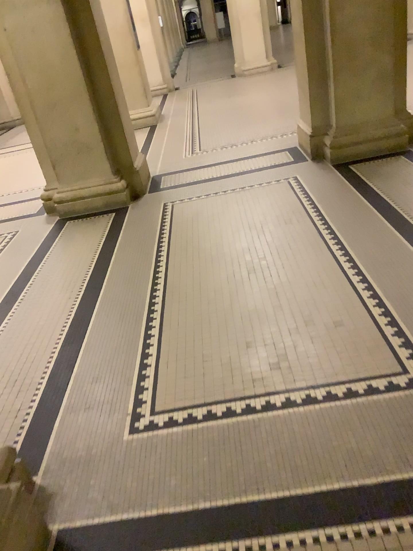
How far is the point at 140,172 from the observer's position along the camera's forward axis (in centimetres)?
454

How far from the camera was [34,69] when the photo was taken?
387 cm

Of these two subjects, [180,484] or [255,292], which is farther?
[255,292]

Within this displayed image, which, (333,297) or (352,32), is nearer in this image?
(333,297)

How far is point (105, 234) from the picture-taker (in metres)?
3.84

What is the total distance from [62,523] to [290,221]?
2412 mm

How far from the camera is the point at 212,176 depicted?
15.2 ft

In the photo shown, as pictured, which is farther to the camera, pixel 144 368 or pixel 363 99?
pixel 363 99

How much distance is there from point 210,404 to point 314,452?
0.46 m

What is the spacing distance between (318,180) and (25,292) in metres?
2.54

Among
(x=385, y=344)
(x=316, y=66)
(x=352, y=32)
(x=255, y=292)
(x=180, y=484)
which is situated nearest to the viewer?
(x=180, y=484)

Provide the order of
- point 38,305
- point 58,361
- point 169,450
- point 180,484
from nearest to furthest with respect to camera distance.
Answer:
point 180,484 < point 169,450 < point 58,361 < point 38,305

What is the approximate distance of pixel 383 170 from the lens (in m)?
3.89

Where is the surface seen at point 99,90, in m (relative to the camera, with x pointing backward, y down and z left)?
(-4.08, -1.60, 0.95)

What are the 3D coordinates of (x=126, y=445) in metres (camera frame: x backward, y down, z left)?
(-1.77, 0.68, 0.30)

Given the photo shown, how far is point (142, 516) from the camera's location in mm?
1489

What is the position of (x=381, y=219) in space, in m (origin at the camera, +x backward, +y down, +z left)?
(-3.06, -0.33, -1.18)

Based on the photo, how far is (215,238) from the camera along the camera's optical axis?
3.29m

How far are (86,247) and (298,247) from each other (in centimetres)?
173

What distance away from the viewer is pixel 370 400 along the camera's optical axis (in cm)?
172

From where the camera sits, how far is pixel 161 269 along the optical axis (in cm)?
303

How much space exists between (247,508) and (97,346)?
4.05 ft

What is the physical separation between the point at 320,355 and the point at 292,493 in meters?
0.69
